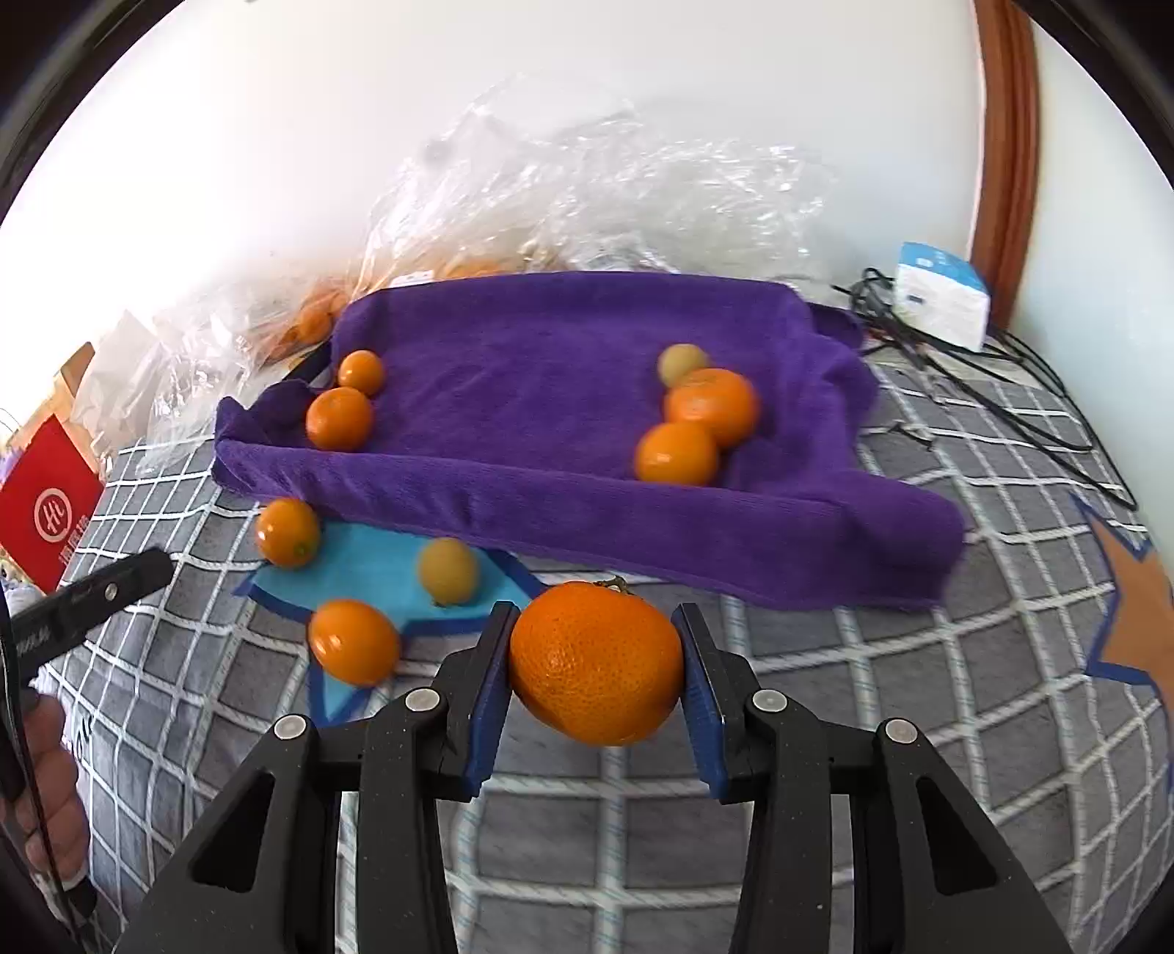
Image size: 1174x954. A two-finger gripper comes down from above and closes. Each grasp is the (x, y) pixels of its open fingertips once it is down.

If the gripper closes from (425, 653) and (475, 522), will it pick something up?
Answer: No

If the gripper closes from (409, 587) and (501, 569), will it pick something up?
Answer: Yes

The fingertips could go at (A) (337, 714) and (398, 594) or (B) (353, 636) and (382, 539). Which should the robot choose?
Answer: A

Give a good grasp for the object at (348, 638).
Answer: [[323, 704], [404, 597]]

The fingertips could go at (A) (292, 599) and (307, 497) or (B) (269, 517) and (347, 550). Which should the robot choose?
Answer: B

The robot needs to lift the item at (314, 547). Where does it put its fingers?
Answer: [[260, 556], [338, 534]]

